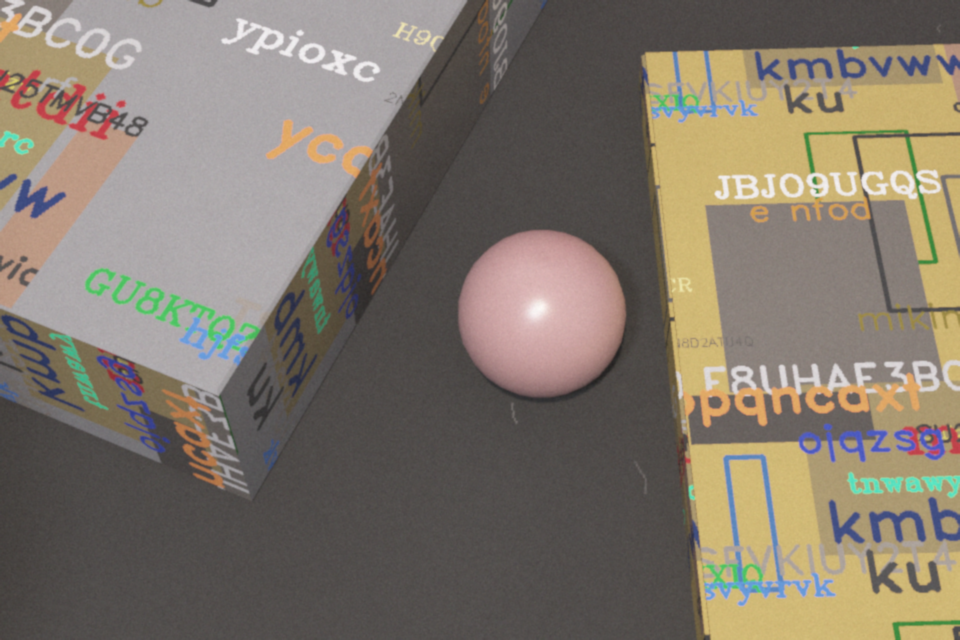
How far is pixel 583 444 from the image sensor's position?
1.193 ft

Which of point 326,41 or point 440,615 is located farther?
point 326,41

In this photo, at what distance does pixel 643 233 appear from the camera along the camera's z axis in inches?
15.65

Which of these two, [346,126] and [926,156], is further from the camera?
[926,156]

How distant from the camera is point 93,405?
350 mm

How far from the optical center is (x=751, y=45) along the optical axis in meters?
0.43

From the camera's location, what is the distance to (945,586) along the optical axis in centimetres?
32.8

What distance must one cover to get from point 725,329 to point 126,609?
15.4cm

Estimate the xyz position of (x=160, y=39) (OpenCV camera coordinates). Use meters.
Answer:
(-0.078, -0.068, 0.369)

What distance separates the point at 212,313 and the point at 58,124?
0.07 metres

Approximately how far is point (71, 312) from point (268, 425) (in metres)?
0.05

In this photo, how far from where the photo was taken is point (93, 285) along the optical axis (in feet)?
1.08

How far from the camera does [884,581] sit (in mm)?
328

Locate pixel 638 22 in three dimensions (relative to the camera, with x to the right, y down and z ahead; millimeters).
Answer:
(46, -86, 439)

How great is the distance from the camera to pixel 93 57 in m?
0.37

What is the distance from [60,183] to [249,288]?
5.4 centimetres

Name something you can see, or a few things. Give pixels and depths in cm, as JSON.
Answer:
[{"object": "ball", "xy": [541, 313], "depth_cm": 34.0}]

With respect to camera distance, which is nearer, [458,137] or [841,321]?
[841,321]
